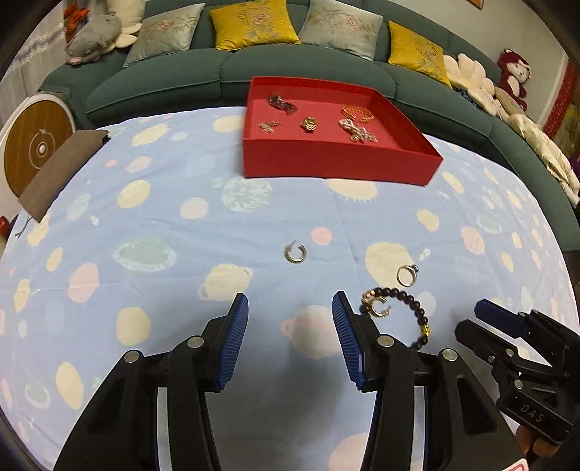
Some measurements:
the surface at column 326, row 303 camera distance	16.6 centimetres.
Euclidean the surface at column 144, row 341–the surface at column 431, row 352	23.1 centimetres.
the surface at column 154, row 87 or the surface at column 158, row 209 nearer camera	The surface at column 158, row 209.
the surface at column 182, row 83 depth estimate	61.3 centimetres.
the surface at column 249, row 279 range from camera	17.1 centimetres.
est. distance the surface at column 182, row 83 to the surface at column 326, row 303	89.9 centimetres.
